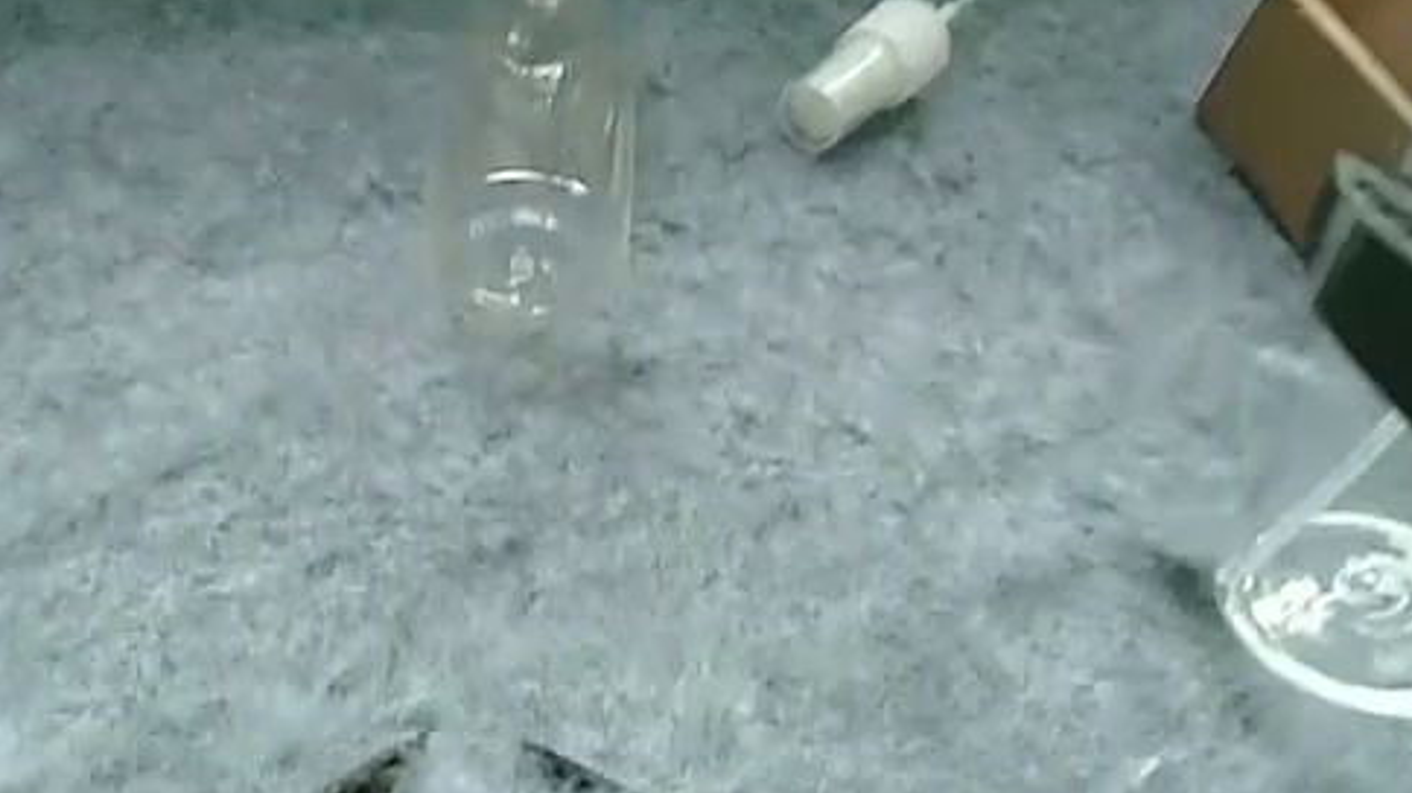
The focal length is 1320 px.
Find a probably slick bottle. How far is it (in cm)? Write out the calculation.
Pixel: (532, 167)
Endpoints: (444, 119), (631, 119)
Apparent size = 631 - 444 = 187 px
Actual size ≈ 4.4 cm
Distance from the camera = focal length · actual size / apparent size = 1320 · 4.4 / 187 = 31.1 cm
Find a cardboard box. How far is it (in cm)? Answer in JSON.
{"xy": [1331, 71], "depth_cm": 29.7}
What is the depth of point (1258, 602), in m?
0.26
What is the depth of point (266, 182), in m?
0.29
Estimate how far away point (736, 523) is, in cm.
25.7
